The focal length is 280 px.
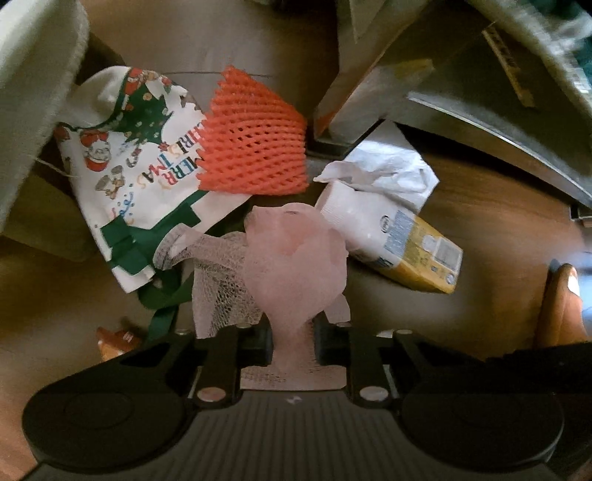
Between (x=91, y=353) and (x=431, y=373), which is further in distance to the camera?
(x=91, y=353)

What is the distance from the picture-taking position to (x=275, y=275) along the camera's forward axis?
12.7cm

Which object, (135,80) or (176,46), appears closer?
(135,80)

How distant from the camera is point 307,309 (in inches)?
4.82

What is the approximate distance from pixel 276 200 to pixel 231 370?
0.162 m

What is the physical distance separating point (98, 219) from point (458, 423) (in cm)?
22.0

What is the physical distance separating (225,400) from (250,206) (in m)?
0.164

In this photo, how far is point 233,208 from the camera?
0.181 meters

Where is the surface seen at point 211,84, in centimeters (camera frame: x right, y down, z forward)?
(-7.6, -14.9, 21.6)

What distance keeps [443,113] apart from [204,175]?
0.154 m

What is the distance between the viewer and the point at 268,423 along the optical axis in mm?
52

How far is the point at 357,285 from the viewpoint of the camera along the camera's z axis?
0.774 feet

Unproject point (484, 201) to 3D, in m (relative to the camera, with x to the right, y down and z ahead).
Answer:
(0.240, -0.058, 0.288)

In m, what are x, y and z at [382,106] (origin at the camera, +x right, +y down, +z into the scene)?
(0.054, -0.086, 0.148)

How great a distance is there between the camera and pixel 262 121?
185 mm

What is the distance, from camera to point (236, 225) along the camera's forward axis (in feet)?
0.660

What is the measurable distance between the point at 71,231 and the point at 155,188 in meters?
0.074

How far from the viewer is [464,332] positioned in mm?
272

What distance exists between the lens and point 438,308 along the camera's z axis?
260mm

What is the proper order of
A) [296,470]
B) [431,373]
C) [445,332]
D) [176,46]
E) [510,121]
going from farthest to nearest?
[445,332], [176,46], [510,121], [431,373], [296,470]

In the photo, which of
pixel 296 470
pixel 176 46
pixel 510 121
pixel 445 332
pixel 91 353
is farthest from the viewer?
pixel 445 332

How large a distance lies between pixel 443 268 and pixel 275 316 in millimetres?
155

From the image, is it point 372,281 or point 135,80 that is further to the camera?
point 372,281
